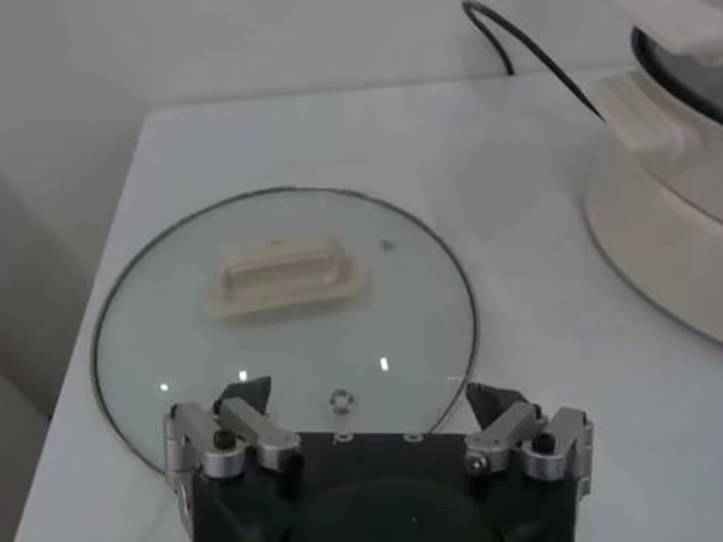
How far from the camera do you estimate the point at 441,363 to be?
0.328m

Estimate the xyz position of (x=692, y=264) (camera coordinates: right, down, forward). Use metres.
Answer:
(0.218, -0.004, 0.325)

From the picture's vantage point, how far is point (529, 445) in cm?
15.2

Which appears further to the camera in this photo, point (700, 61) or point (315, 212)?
point (315, 212)

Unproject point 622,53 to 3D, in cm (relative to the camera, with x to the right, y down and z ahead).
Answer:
(33.5, -27.9, 63.1)

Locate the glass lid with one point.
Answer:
[284, 315]

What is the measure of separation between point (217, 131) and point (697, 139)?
0.437m

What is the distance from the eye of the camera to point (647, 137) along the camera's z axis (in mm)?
292

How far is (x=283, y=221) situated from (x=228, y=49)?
9.92 inches

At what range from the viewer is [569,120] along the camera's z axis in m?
0.548

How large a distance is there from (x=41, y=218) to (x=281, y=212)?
43.1 cm

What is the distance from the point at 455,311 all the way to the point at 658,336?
0.144 metres

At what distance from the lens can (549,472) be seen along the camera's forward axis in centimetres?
14.2

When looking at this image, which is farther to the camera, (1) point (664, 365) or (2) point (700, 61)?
(1) point (664, 365)

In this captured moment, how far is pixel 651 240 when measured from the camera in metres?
0.348

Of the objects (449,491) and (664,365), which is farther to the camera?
(664,365)

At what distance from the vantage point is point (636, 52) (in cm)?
32.7

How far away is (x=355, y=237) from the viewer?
16.02 inches
